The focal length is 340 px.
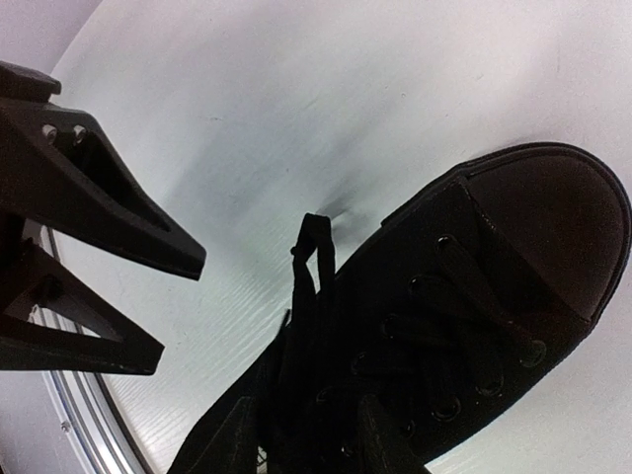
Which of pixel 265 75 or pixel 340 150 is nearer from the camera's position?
pixel 340 150

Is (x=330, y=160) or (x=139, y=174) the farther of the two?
(x=139, y=174)

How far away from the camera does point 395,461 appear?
0.063 metres

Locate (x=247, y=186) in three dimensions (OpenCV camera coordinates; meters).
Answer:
(-0.035, -0.029, 0.189)

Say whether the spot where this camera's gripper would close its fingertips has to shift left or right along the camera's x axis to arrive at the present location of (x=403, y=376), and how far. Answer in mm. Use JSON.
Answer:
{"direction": "right", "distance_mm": 28}

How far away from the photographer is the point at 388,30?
0.164 metres

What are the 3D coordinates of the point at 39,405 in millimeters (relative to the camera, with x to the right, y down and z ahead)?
(-307, 191, 269)

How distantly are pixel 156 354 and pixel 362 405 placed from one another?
0.080m

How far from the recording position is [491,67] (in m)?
0.141

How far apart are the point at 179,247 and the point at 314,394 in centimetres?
6.7

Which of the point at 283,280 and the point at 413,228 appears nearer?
the point at 413,228

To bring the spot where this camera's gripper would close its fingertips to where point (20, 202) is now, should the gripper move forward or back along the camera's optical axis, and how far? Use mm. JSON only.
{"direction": "back", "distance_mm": 31}

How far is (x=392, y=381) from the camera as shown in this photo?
0.100 metres

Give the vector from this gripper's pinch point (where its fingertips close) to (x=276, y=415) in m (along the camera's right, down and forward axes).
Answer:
(-0.013, 0.010, 0.012)

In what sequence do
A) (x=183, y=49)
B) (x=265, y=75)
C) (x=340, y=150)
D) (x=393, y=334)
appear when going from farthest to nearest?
(x=183, y=49)
(x=265, y=75)
(x=340, y=150)
(x=393, y=334)

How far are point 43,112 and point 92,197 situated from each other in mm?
33

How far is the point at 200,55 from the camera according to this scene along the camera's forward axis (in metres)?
0.220

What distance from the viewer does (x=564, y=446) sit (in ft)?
0.354

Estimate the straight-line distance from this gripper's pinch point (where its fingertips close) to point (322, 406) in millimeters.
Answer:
14

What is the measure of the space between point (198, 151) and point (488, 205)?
17.3cm

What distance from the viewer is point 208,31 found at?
22.1cm

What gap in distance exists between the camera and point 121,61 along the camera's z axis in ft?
0.882

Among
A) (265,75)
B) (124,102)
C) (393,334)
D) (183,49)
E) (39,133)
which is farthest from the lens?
(124,102)

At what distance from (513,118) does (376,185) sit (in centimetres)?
7.6

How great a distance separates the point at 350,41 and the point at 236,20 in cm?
9.7

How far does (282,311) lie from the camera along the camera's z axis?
0.172 metres

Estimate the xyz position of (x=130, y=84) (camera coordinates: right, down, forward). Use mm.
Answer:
(-158, -136, 254)
